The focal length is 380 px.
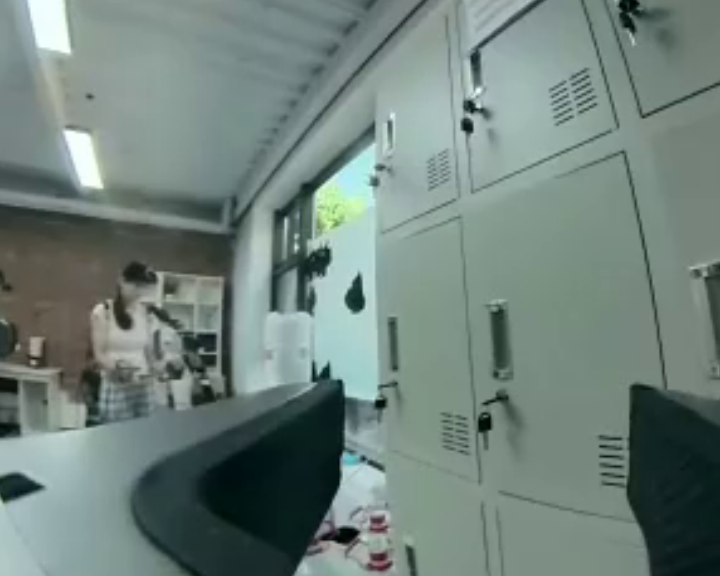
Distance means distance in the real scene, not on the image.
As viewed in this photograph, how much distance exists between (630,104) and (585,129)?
6.6 cm

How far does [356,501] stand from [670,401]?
212.3 cm

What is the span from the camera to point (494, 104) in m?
0.523

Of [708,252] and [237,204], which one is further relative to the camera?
[237,204]

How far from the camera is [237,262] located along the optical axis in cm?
492.8

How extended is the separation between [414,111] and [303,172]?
2.849 meters

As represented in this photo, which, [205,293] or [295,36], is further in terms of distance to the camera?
[205,293]

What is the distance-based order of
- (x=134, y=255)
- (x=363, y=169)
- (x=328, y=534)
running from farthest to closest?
(x=134, y=255) > (x=363, y=169) > (x=328, y=534)

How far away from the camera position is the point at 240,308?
4753 mm

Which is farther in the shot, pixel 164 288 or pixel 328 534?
pixel 164 288

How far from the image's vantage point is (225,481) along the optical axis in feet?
0.214

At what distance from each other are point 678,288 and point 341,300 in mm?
2690

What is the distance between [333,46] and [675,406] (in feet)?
8.492

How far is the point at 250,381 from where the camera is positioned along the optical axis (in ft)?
14.267

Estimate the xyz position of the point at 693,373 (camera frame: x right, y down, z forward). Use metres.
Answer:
(0.304, 0.100, 0.278)

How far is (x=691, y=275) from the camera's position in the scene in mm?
277

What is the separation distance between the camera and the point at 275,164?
3.529 metres

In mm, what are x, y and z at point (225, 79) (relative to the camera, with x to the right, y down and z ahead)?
(-1042, -1428, 2535)

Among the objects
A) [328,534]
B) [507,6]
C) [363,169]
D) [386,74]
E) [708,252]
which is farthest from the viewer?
[363,169]

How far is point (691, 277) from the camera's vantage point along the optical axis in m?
0.277

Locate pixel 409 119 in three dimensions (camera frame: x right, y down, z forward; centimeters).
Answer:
(9.2, -35.3, 75.1)

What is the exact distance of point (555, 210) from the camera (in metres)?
0.426

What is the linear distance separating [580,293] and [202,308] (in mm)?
5059
